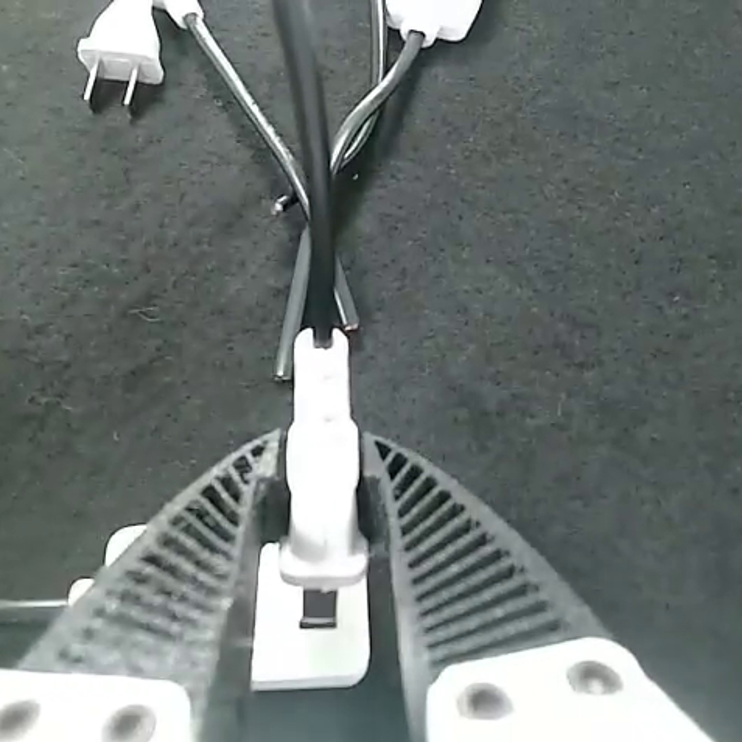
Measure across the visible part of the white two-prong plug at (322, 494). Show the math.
True size ≈ 4.2 cm
Endpoints: (322, 347), (322, 590)
Size in the image = 590 − 347 = 243 px
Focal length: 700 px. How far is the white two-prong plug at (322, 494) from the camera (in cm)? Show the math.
Distance = focal length × true size ÷ size in the image = 700 × 4.2 ÷ 243 = 12.1 cm
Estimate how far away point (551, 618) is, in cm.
8.7
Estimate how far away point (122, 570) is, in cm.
9.4
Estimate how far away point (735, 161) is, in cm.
20.8
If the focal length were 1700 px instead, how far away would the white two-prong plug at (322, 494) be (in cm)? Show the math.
Distance = focal length × true size ÷ size in the image = 1700 × 4.2 ÷ 243 = 29.4 cm
